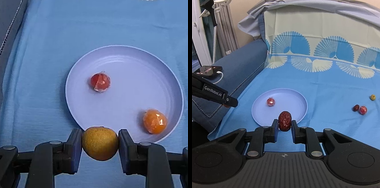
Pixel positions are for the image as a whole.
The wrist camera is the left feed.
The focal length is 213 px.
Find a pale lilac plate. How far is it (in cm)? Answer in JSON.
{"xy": [136, 74], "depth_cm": 38.9}
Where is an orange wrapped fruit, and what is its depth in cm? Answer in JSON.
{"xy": [155, 121], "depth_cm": 31.6}
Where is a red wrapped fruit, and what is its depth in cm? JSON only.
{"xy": [100, 81], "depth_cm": 35.2}
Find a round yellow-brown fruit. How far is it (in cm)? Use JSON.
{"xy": [100, 144], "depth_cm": 13.3}
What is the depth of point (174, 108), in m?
0.348
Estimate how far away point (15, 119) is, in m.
0.316
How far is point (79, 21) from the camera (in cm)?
47.2
